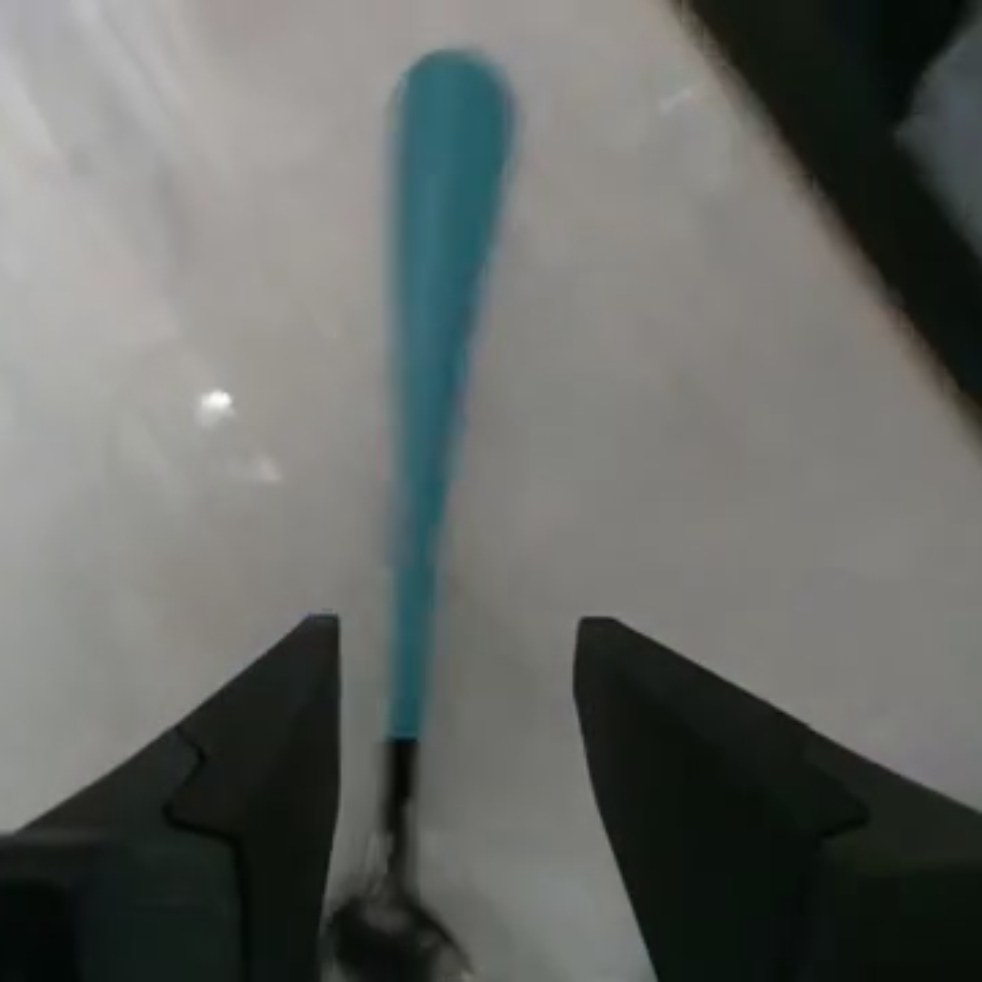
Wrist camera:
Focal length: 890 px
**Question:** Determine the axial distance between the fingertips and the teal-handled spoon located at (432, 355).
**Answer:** 1.4 inches

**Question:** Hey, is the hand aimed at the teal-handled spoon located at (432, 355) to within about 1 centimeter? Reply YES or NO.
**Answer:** NO

